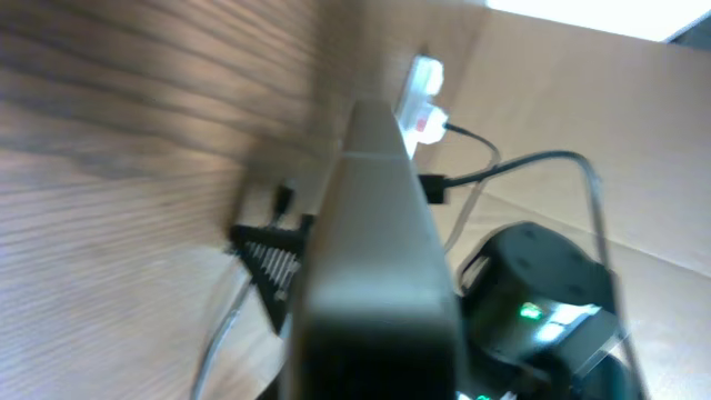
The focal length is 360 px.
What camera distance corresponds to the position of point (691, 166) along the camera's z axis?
72.7 centimetres

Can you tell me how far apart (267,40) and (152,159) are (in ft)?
0.318

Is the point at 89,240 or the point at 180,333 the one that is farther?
the point at 180,333

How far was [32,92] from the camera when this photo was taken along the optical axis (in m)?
0.120

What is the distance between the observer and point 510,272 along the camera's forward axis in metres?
0.175

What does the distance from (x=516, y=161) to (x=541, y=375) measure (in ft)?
2.351

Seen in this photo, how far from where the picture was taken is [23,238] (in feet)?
0.443

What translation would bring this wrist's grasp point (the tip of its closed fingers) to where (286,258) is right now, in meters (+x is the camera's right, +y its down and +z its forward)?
(-0.044, 0.002, 0.129)

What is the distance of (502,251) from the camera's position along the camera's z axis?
0.605 feet

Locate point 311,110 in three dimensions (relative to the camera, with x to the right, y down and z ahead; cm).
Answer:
(-3.7, -7.3, 29.3)

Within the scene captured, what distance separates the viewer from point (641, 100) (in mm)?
748

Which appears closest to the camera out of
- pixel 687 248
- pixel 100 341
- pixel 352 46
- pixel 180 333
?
pixel 100 341

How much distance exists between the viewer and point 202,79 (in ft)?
0.597

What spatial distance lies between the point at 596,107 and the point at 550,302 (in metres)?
0.794

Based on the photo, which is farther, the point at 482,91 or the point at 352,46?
the point at 482,91

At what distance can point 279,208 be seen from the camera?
0.303 meters

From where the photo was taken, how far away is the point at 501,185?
2.891ft

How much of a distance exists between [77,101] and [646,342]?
3.470 feet

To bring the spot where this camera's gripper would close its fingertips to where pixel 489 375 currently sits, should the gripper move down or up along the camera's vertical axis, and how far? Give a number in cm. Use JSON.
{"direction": "down", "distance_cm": 6.3}

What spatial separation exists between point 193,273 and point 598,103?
2.863ft

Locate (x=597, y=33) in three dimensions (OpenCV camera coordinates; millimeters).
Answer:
(514, -358, 766)

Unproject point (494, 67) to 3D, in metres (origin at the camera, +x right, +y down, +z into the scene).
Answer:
(0.326, -0.317, 0.854)

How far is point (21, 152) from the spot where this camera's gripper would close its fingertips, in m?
0.130

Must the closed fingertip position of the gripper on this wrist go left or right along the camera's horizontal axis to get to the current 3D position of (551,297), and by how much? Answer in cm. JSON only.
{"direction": "right", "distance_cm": 9.1}

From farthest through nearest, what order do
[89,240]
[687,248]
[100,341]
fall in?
1. [687,248]
2. [100,341]
3. [89,240]

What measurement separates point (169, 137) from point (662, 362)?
3.448 ft
